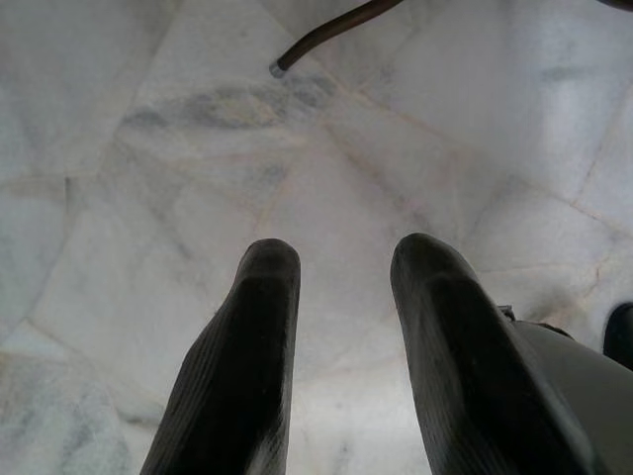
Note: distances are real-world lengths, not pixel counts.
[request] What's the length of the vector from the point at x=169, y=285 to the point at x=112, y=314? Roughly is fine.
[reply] About 12 centimeters apart.
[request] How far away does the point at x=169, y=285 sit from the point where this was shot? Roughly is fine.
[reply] 70 centimeters.
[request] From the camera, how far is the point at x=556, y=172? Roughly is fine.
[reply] I'd estimate 61 centimeters.
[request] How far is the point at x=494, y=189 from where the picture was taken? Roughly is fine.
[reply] 62 centimeters.
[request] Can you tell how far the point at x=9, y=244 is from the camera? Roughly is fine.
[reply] The point at x=9, y=244 sits about 76 centimeters away.
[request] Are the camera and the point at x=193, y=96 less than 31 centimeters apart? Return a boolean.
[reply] false
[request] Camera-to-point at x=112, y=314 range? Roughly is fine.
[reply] Somewhere near 72 centimeters.
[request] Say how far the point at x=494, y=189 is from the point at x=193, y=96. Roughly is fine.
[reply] Best guess: 52 centimeters.
